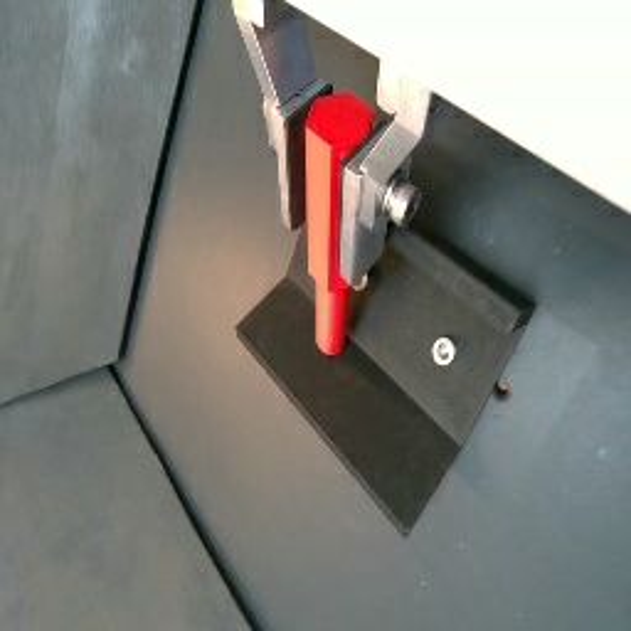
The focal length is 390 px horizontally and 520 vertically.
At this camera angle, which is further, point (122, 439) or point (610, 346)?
point (122, 439)

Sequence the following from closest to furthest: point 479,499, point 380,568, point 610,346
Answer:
point 610,346 < point 479,499 < point 380,568

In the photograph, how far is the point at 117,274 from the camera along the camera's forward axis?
33.0 cm

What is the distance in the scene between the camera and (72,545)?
0.990 ft

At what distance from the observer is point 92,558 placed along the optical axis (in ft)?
0.97

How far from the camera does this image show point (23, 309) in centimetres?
33.7

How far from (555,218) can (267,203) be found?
0.16 m

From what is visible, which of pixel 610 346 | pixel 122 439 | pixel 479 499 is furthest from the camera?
pixel 122 439

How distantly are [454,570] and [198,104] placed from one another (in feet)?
0.91

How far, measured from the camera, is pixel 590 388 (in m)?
0.15

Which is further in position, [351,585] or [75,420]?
[75,420]

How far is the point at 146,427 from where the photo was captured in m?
0.34

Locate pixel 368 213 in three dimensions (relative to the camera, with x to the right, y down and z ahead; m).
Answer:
(0.018, -0.023, 0.115)

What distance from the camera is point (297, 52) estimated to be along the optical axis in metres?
0.12

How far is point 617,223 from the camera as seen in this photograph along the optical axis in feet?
0.47

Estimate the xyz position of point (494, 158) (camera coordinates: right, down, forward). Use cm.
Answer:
(8.1, -5.1, 16.8)

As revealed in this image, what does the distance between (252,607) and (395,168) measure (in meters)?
0.26

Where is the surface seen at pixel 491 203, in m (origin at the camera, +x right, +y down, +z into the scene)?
(0.081, -0.037, 0.169)

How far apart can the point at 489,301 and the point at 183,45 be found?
0.26 m

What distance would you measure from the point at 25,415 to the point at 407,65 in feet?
1.38

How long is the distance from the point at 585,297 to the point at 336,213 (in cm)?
10.3

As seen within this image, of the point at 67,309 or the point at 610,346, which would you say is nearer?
the point at 610,346

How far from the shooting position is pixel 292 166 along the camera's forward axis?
0.14m
